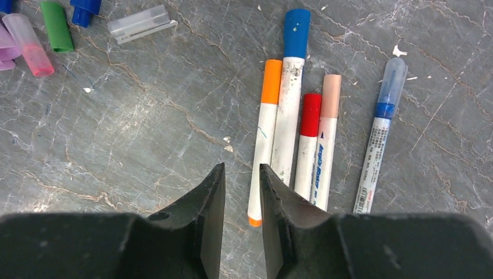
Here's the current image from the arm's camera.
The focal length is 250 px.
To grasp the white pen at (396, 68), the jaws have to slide right.
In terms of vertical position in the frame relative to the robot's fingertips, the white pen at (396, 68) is further up.
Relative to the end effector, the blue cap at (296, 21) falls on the right.
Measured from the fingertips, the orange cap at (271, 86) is 6.2 cm away.
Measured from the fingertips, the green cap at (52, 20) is 15.9 cm away.
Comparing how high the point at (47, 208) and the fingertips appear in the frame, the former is lower.
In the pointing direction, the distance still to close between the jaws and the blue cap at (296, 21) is 8.2 cm.
